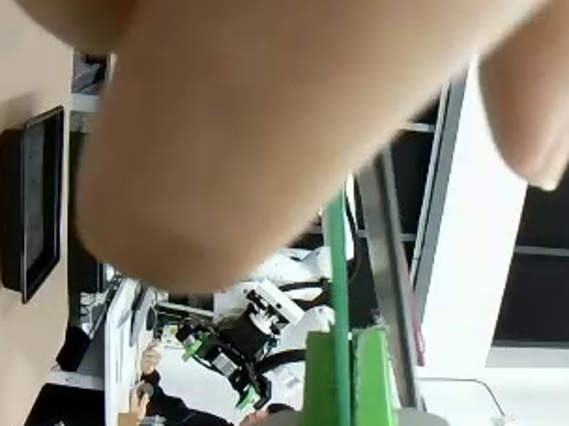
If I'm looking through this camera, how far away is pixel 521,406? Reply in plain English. 4.86 m or so.
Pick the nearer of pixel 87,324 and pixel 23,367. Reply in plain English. That would be pixel 23,367.
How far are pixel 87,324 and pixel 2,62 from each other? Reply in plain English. Around 1.52 m.
